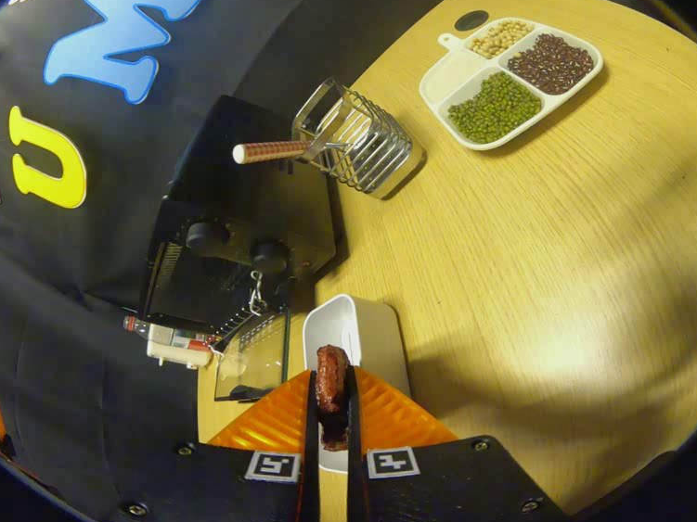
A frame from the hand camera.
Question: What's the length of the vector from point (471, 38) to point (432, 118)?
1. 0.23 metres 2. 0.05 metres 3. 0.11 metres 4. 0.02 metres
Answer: 3

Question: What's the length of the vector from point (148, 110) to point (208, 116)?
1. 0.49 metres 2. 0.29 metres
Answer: 2

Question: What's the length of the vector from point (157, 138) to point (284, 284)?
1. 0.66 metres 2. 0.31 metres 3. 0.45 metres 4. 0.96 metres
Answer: 3

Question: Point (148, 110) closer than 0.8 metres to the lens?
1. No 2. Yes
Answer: 2

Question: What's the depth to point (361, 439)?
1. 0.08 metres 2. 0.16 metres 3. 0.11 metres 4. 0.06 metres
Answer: 1

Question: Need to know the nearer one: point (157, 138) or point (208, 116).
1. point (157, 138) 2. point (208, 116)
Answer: 2

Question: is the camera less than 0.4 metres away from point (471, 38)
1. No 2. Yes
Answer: 2

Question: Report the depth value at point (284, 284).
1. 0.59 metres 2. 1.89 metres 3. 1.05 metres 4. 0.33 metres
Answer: 4

